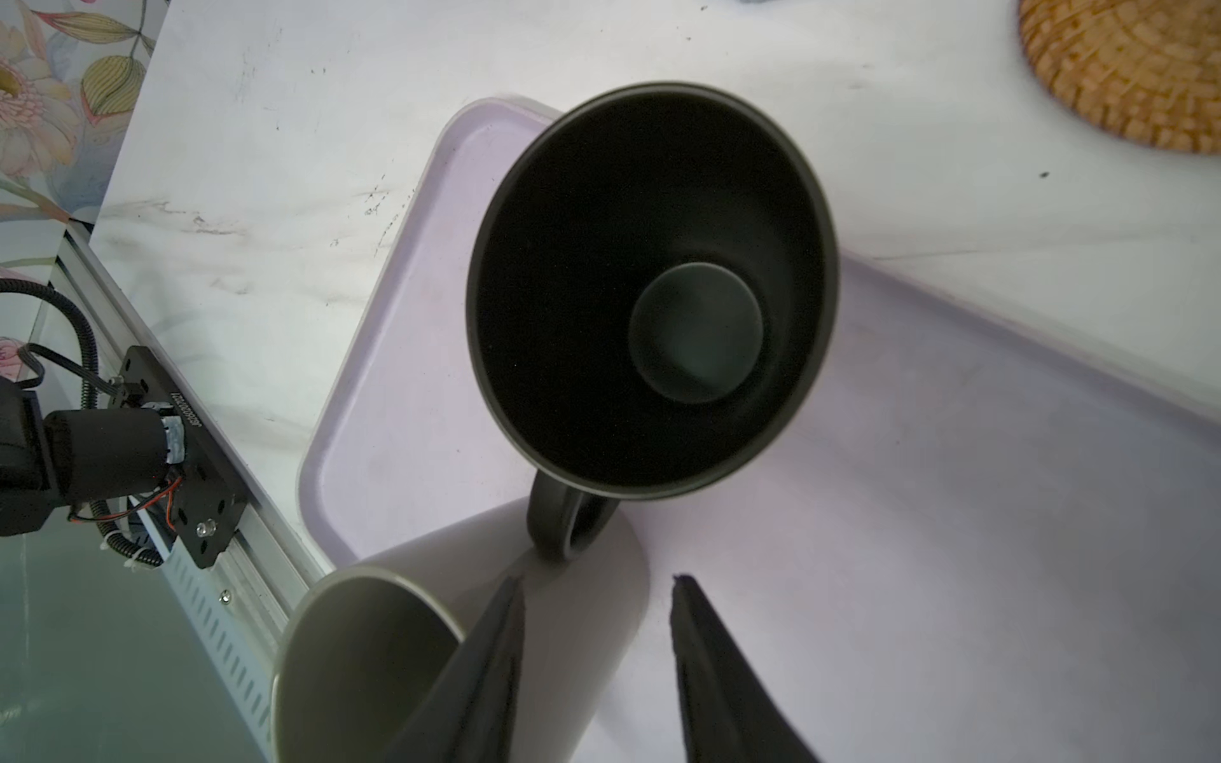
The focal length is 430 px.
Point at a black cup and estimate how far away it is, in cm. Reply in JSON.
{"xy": [655, 279], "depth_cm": 18.6}
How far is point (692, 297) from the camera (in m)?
0.184
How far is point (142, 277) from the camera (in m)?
0.391
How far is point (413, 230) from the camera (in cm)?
25.4
